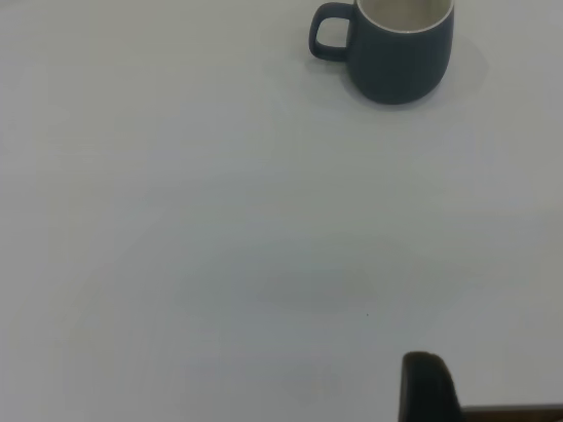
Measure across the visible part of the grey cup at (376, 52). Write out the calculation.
Real span ≈ 12.7 cm
Endpoints: (310, 52), (450, 52)
Span in the image = 450 − 310 = 140 px
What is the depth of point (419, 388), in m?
0.11
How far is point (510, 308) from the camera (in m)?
0.49
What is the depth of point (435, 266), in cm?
50.5
